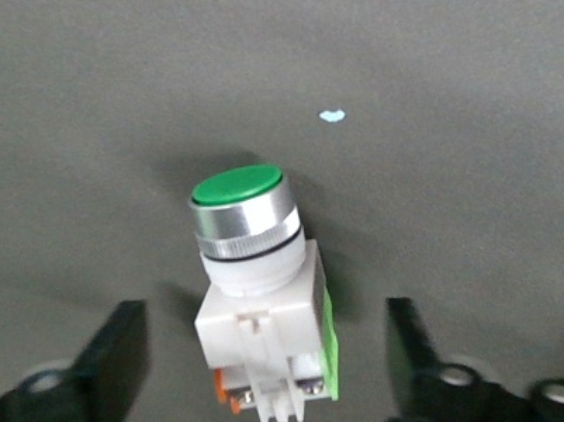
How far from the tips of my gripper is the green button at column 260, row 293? That's about 0.035 meters.
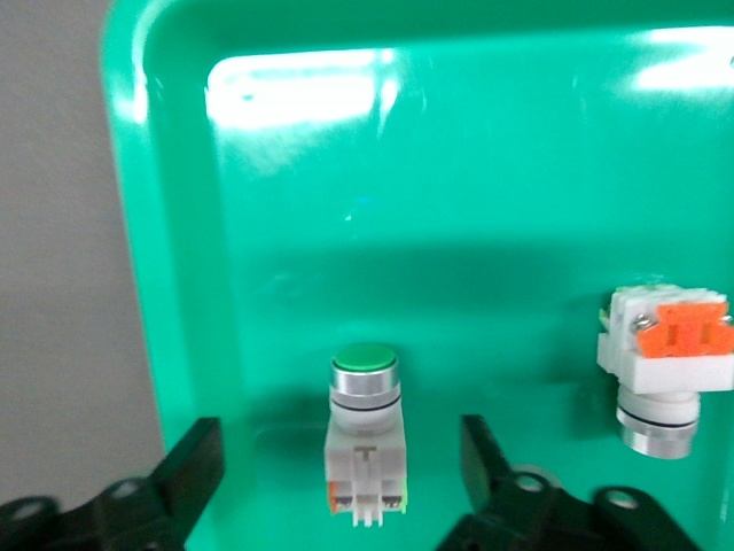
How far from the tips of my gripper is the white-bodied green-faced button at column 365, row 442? That's about 0.009 meters.
